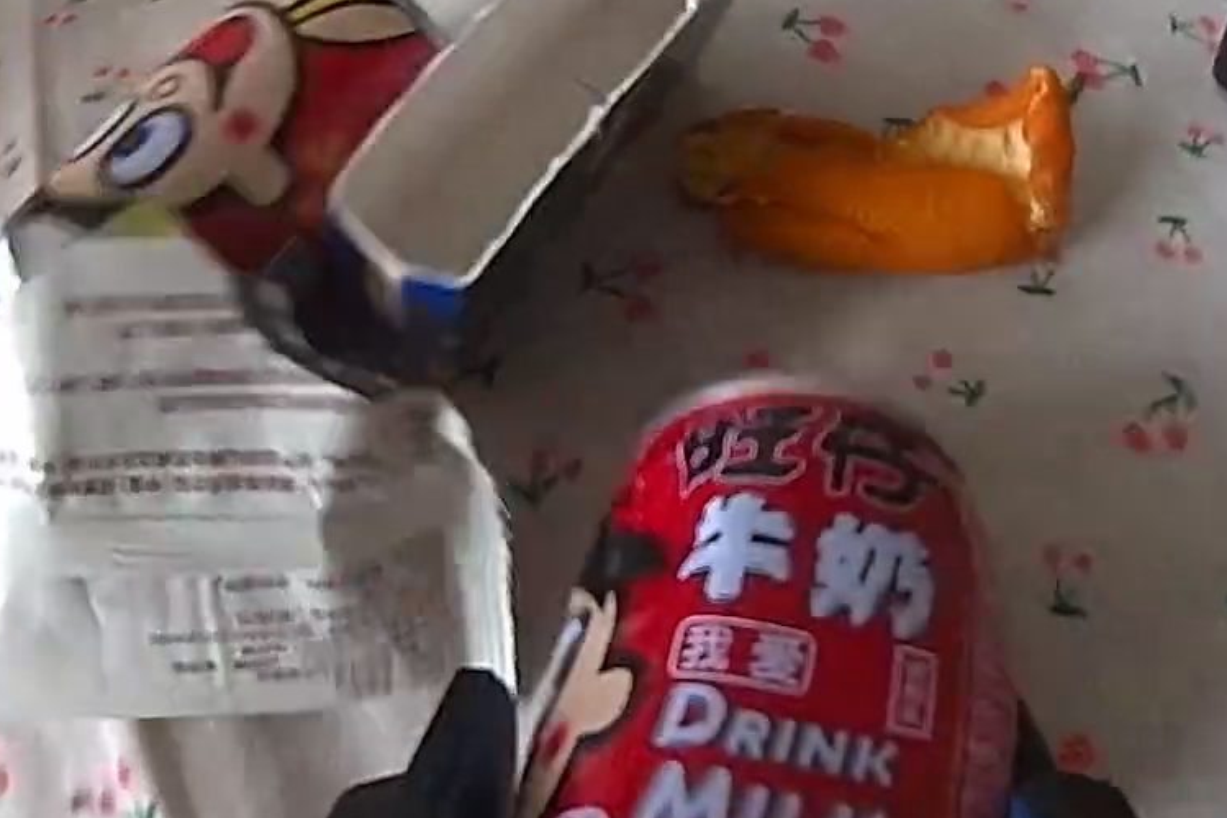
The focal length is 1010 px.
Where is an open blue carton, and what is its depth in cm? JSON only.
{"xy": [554, 130], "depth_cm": 12.4}
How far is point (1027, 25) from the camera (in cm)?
21.3
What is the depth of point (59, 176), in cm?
12.6
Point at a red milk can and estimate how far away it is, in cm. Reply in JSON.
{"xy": [769, 771], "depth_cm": 8.6}
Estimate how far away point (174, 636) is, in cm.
11.7
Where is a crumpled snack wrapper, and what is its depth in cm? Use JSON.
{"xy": [195, 461], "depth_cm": 11.3}
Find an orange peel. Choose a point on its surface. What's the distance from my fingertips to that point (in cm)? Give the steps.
Where the fingertips would meet: pixel (724, 704), depth ~ 13.1 cm
Orange peel: pixel (900, 179), depth ~ 17.2 cm
Forward = object depth - fingertip depth = 17.2 - 13.1 = 4.1 cm
Right of the fingertips ~ 3.1 cm
Down from the fingertips ~ -8.1 cm
Distance = sqrt(forward**2 + right**2 + down**2) = sqrt(4.1**2 + 3.1**2 + (-8.1)**2) = 9.6 cm
